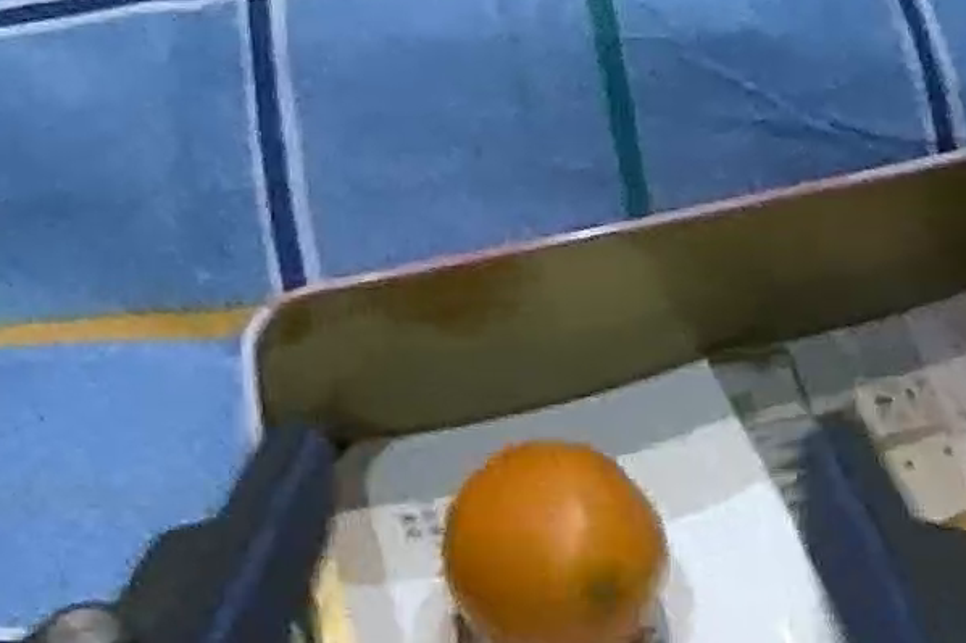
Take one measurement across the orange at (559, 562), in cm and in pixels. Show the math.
Real size ~ 3.3 cm
Opposite edges: (441, 546), (663, 577)
Size in pixels = sqrt((663 - 441)**2 + (577 - 546)**2) = 224 px
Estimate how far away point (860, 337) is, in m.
0.206
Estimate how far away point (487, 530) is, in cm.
13.6
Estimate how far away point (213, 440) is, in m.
0.185
